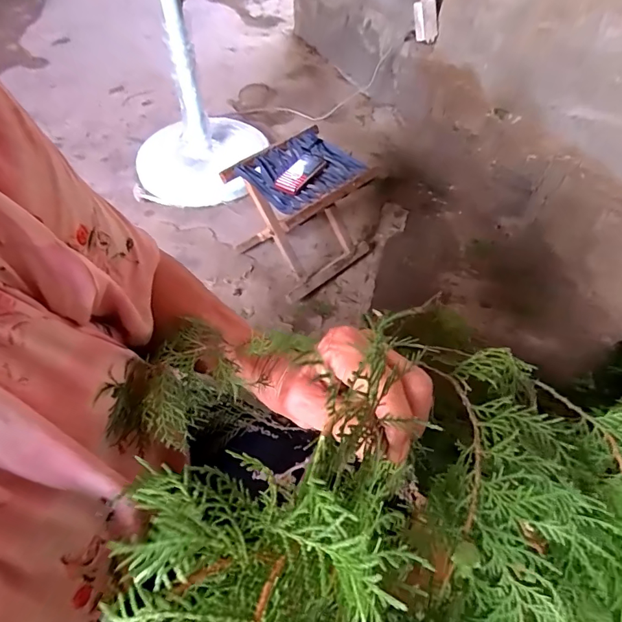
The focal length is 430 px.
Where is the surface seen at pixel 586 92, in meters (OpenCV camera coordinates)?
(0.538, -0.426, 0.846)

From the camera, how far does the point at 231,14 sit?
1756mm

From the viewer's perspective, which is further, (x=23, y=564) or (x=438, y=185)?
(x=438, y=185)

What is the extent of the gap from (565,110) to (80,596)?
3.557 feet

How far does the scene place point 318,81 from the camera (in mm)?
1430

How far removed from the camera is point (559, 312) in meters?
0.98

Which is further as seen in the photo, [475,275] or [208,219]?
[208,219]

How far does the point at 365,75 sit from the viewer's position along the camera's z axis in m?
1.44

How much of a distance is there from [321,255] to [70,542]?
2.962ft

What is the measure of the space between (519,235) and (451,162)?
0.27 m

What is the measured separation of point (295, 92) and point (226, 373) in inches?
53.53

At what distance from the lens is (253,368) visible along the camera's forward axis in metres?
0.31

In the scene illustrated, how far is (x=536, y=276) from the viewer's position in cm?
101.2

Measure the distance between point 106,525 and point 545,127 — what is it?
1.05m

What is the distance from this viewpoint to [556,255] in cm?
96.8

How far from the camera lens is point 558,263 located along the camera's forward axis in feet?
3.18

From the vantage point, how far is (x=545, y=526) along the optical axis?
196 mm

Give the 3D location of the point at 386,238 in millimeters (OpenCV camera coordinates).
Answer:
(192, -183, 1101)

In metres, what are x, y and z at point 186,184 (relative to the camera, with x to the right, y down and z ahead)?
(-0.350, -0.357, 1.221)

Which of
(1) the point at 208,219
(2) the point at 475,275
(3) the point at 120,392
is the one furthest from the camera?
(1) the point at 208,219

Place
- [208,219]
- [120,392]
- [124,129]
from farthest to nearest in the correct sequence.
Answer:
[124,129] > [208,219] > [120,392]

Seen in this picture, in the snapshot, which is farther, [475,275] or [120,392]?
[475,275]

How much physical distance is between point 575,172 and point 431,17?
525 millimetres
